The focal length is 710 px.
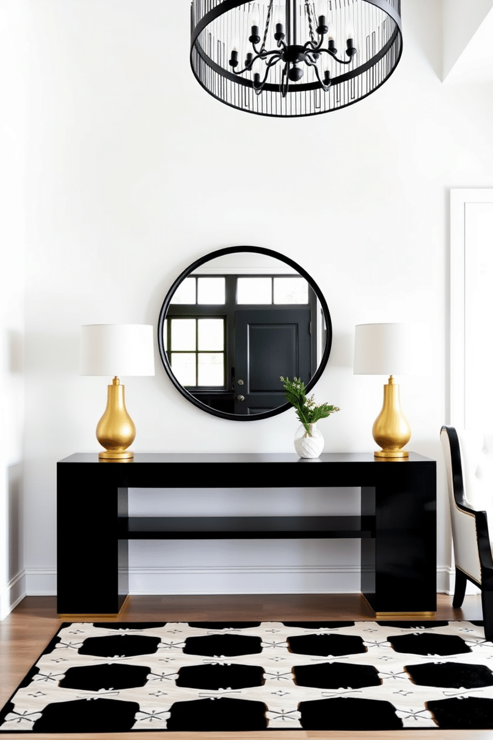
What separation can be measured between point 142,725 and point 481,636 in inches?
64.8

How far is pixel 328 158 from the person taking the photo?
4.02 m

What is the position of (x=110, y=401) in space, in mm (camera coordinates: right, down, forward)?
(-697, 162, 3672)

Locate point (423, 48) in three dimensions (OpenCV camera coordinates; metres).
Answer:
(1.00, -1.81, 4.03)

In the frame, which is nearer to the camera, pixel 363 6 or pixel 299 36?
pixel 363 6

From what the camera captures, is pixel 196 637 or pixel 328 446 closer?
pixel 196 637

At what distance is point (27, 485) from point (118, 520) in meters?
0.75

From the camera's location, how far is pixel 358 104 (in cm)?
403

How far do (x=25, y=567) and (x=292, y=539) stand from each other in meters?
1.49

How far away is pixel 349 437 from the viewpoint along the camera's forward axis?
4.00 meters

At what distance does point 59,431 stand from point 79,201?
1.28 metres

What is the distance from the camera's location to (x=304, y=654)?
9.75ft

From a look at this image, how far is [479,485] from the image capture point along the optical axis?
3.72 m

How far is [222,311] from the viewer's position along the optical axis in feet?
13.0

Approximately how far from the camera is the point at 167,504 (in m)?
3.96

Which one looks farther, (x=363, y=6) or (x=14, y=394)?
(x=14, y=394)

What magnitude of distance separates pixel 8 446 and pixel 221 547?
127 centimetres

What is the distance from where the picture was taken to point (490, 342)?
13.3ft

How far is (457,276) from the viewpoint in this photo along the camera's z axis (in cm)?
401

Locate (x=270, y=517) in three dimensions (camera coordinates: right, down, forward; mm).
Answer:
(132, 816, 3950)

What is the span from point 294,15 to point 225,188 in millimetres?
1844
